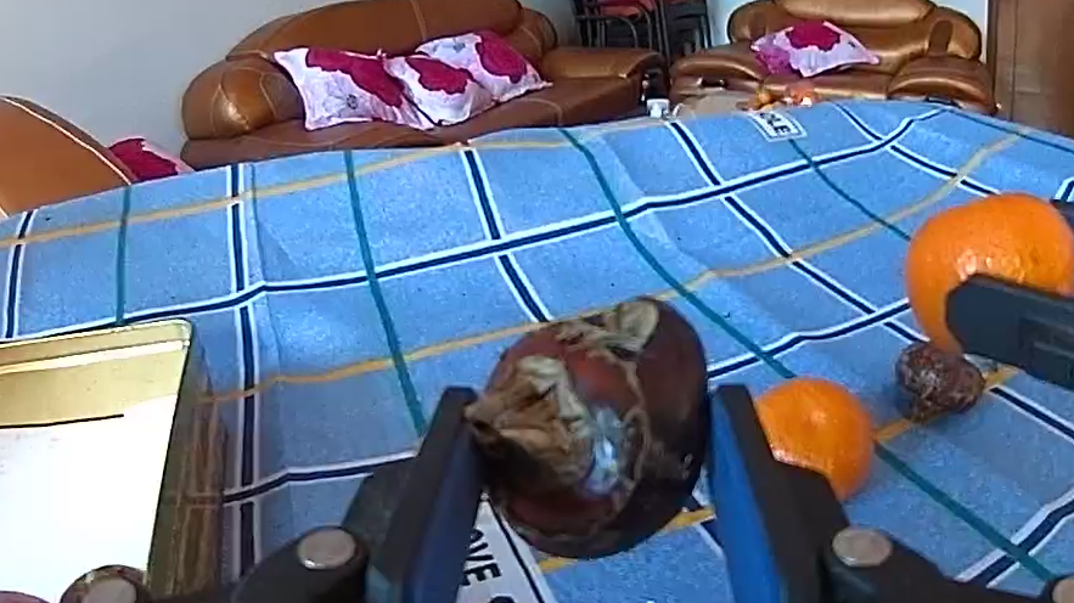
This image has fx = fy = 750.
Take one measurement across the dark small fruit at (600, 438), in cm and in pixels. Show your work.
True size ≈ 3.8 cm
Edges: (566, 320), (632, 545)
Size in the image = √((632 - 566)² + (545 - 320)²) = 234 px
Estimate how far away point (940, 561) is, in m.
0.20
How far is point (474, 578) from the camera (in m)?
0.21
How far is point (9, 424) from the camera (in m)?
0.26
